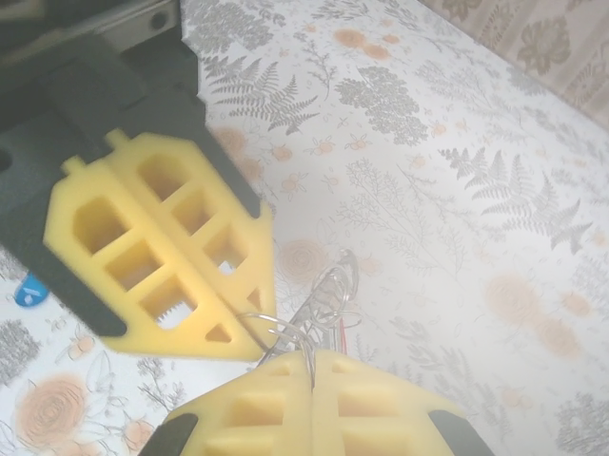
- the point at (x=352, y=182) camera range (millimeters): 351
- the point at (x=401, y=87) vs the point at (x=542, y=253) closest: point at (x=542, y=253)
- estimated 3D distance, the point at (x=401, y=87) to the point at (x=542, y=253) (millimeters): 236
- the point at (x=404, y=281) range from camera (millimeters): 302
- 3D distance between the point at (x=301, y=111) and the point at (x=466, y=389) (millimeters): 299
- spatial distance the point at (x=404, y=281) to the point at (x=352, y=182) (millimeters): 106
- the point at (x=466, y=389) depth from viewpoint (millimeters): 262
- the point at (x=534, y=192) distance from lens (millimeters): 367
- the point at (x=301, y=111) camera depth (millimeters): 396
